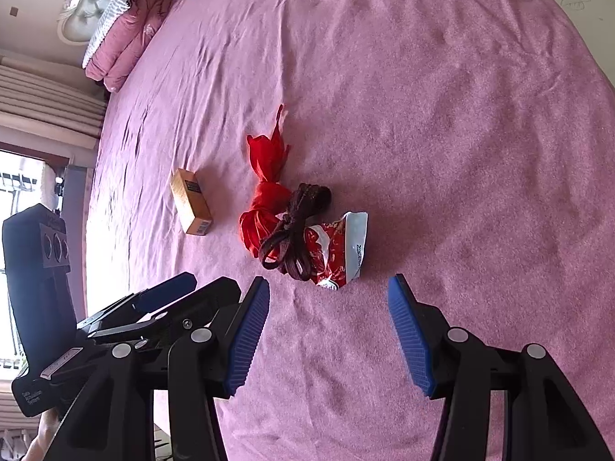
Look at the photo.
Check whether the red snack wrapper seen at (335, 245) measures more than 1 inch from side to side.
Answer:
yes
